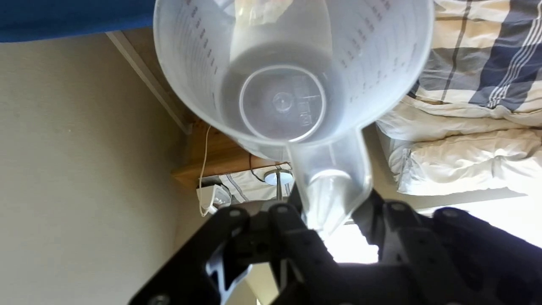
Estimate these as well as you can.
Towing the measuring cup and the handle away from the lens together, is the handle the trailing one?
yes
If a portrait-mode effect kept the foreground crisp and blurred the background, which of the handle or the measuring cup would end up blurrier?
the measuring cup
